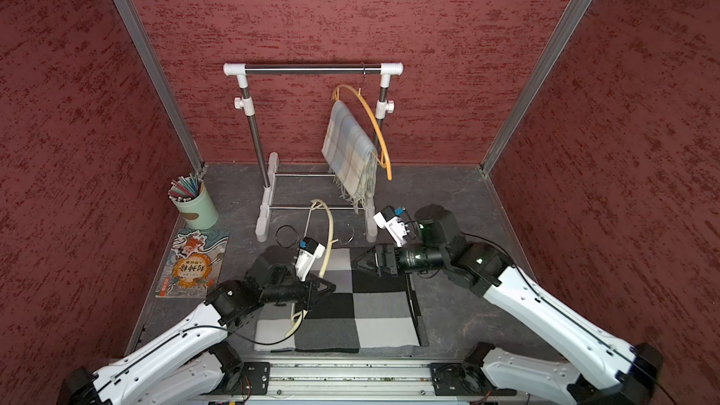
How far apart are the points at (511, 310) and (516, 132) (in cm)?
82.6
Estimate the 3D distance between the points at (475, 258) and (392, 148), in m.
0.735
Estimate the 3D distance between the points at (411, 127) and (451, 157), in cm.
25.0
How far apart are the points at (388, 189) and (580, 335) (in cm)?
76.8
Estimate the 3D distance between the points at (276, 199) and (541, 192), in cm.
88.7
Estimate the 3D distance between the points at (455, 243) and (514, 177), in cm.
73.2
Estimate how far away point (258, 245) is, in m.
1.001
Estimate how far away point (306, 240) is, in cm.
68.5
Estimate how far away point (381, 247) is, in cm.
59.8
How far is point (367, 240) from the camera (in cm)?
101.5
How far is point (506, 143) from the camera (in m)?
1.147
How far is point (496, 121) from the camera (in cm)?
110.7
